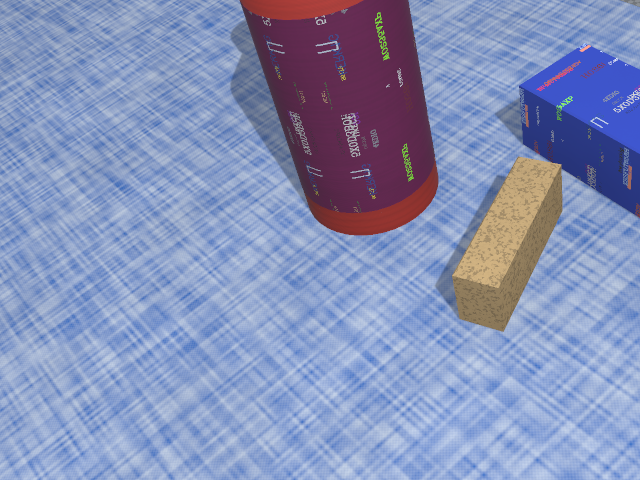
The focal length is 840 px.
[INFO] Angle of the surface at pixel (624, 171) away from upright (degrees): 0
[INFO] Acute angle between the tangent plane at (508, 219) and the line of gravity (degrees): 90
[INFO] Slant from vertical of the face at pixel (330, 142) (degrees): 0
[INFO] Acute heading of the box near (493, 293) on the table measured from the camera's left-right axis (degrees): 60
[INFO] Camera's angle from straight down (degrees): 45
